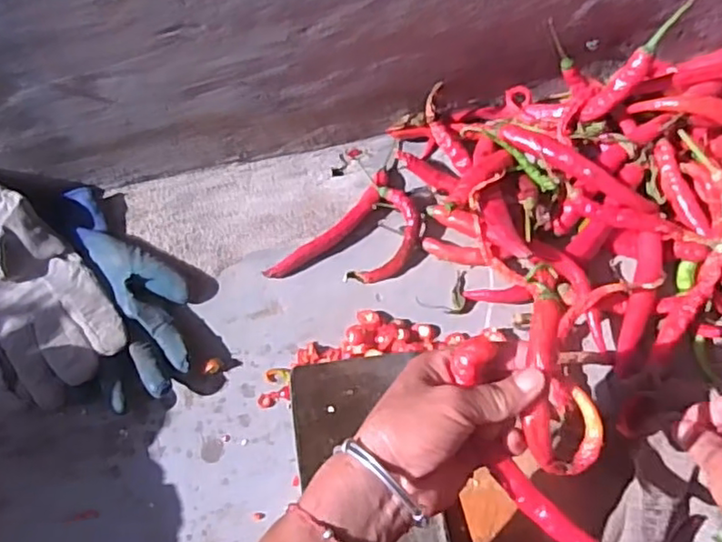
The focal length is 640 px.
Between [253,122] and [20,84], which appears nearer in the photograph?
[20,84]

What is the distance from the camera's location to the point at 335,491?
0.33 metres

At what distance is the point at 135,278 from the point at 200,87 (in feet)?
0.56

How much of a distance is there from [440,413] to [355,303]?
234mm

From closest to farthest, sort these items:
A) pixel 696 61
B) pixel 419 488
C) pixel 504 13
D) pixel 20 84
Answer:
pixel 419 488, pixel 20 84, pixel 504 13, pixel 696 61

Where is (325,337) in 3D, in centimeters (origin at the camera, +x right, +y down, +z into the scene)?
(-3.2, 5.8, 55.3)

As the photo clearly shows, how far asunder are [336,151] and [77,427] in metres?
0.35

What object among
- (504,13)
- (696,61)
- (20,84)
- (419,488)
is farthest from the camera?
(696,61)

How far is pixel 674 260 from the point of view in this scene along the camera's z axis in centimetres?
59.0

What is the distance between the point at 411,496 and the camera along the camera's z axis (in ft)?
1.09

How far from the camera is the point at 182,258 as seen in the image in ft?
1.89

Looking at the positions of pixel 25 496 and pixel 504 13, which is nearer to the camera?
pixel 25 496

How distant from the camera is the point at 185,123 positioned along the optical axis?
56.1 cm

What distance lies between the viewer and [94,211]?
0.57 m

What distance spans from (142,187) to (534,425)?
1.389ft

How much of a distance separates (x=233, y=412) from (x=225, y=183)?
226mm

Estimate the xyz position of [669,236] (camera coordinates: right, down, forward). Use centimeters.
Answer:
(25.6, -2.8, 56.9)

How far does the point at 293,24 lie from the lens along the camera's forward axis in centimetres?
49.4

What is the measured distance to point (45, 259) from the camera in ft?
1.80

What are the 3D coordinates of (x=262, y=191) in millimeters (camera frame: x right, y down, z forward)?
(-97, -77, 614)

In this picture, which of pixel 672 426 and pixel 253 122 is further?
pixel 253 122

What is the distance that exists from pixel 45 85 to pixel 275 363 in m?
0.29

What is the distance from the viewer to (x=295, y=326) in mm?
558
